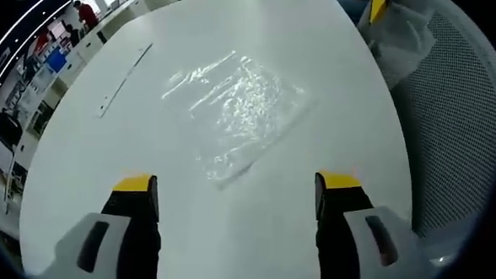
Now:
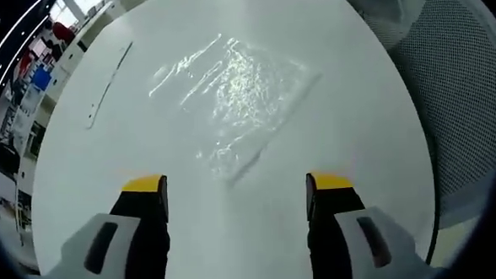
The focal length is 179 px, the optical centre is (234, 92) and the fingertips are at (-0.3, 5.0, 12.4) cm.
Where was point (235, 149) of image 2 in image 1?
[231, 157]
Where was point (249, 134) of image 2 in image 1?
[245, 146]
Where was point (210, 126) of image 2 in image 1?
[212, 134]
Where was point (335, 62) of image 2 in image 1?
[334, 91]
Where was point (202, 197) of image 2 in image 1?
[195, 197]
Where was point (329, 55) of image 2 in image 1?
[330, 83]
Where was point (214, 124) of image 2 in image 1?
[216, 133]
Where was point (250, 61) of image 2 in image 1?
[258, 80]
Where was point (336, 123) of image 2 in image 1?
[324, 147]
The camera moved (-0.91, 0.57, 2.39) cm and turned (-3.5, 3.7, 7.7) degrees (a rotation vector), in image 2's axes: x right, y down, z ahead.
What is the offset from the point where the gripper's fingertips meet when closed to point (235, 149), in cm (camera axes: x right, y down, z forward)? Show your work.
Match in image 1: (231, 157)
Lens distortion: small
Without the rotation = (231, 157) rotated by (3.5, -3.7, -7.7) degrees = (227, 146)
Parallax in x = 227 − 235 = -8 px, too small to triangulate
Depth ≈ 19.0 cm
Right of the camera = (x − centre x) × depth ÷ focal length = (235 − 234) × 19.0 ÷ 179 = 0.1 cm
Down from the camera = (y − centre y) × depth ÷ focal length = (149 − 92) × 19.0 ÷ 179 = 6.1 cm
From the fingertips = (right, down, depth) − fingertips = (0.1, 6.1, 19.0) − (-0.3, 5.0, 12.4) = (0.4, 1.1, 6.6) cm
Between the fingers? no
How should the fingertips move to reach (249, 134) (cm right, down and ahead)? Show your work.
Match in image 1: (245, 146)
Lens distortion: small
Without the rotation = (245, 146) rotated by (3.5, -3.7, -7.7) degrees = (240, 133)
Parallax in x = 240 − 249 = -9 px, too small to triangulate
Depth ≈ 19.5 cm
Right of the camera = (x − centre x) × depth ÷ focal length = (249 − 234) × 19.5 ÷ 179 = 1.6 cm
Down from the camera = (y − centre y) × depth ÷ focal length = (134 − 92) × 19.5 ÷ 179 = 4.6 cm
From the fingertips = (right, down, depth) − fingertips = (1.6, 4.6, 19.5) − (-0.3, 5.0, 12.4) = (1.9, -0.4, 7.1) cm
Between the fingers? no
